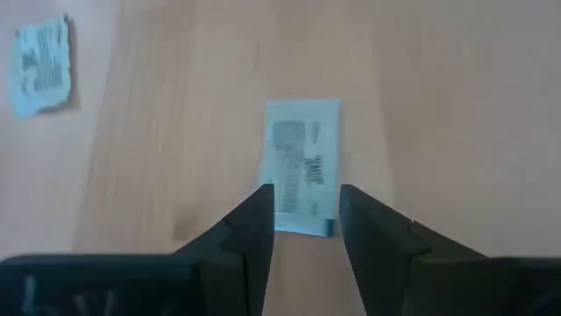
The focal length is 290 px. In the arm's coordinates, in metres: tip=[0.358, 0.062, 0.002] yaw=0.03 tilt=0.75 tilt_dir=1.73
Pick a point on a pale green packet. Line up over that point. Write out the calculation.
Pale green packet: pixel (39, 74)
Going straight down, the gripper lands at: (310, 212)
Error right in the picture ~ -0.147 m
Error up in the picture ~ 0.078 m
Picture right, in the arm's axes = (cos(yaw), sin(yaw)) = (cos(0.03), sin(0.03)) = (1.000, 0.030)
Picture up, in the arm's axes = (-sin(yaw), cos(yaw)) = (-0.030, 1.000)
Move = error right * picture right + error up * picture up = -0.147 * (1.000, 0.030) + 0.078 * (-0.030, 1.000) = (-0.149, 0.074) m
New position = tip + move = (0.358, 0.062) + (-0.149, 0.074) = (0.209, 0.136) m
Distance to move = sqrt((-0.149)**2 + 0.074**2) = 0.166 m
Already lined up (within 0.02 m)? 0.166 >= 0.02, so no
